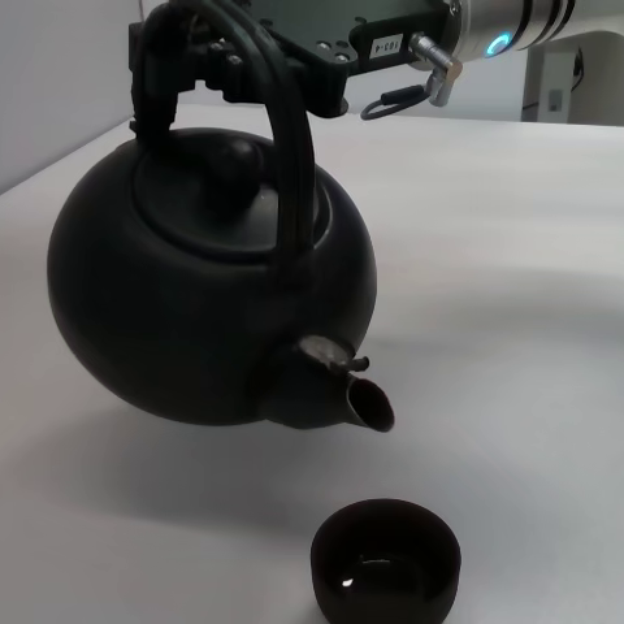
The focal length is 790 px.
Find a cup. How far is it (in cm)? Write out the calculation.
Pixel: (386, 563)
Opposite edges: (311, 561), (460, 561)
Size in pixels = 460 − 311 = 149 px
Physical size ≈ 5.2 cm
Distance = focal length × physical size ÷ size in pixels = 790 × 5.2 ÷ 149 = 27.6 cm
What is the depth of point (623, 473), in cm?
35.0
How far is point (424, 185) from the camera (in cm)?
66.0
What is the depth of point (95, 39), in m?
0.763
